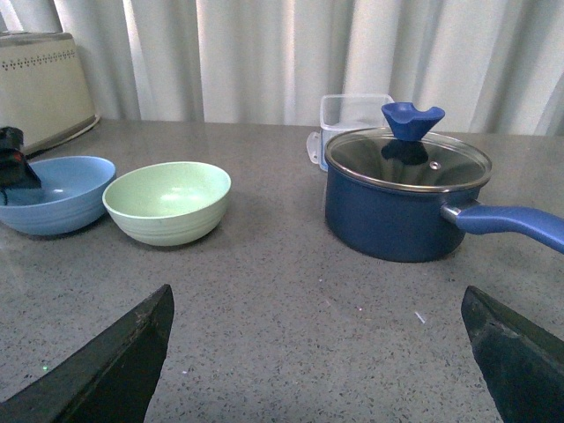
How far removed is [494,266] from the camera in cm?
35.0

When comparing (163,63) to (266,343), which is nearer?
(266,343)

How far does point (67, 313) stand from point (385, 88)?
0.64 meters

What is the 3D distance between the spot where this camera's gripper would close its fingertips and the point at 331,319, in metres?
0.20

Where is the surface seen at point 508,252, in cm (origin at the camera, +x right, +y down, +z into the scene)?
(24.0, 3.9, 36.9)

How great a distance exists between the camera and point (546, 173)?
549 millimetres

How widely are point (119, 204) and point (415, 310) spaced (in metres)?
0.32

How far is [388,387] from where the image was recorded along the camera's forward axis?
238 millimetres

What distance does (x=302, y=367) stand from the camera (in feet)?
0.82

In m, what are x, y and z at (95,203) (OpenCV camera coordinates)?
(-0.207, -0.014, 0.386)

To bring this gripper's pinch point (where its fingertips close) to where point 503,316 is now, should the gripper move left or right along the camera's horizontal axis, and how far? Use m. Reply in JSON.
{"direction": "right", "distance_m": 0.045}

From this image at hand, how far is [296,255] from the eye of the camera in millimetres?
366

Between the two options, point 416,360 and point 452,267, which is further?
point 452,267

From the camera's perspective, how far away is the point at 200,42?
2.261 feet

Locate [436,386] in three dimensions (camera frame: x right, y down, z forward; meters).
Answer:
(0.106, 0.117, 0.238)

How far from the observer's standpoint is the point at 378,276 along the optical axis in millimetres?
337

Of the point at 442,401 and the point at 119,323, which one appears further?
the point at 442,401

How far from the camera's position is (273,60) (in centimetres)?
70.3

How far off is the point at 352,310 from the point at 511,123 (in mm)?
652

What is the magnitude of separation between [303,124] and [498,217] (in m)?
0.54

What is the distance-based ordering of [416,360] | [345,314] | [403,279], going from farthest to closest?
[403,279], [345,314], [416,360]

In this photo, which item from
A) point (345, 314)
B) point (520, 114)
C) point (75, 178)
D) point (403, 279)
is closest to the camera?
point (345, 314)

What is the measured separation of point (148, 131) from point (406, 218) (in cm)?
59.0

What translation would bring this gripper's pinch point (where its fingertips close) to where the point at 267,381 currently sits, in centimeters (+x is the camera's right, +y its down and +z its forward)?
(-1.8, 9.2, 14.2)

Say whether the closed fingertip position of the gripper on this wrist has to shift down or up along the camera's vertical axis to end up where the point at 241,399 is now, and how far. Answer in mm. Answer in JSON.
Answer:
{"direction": "down", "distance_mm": 99}

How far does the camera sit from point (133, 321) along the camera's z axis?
0.08 metres

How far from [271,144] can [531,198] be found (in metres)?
0.42
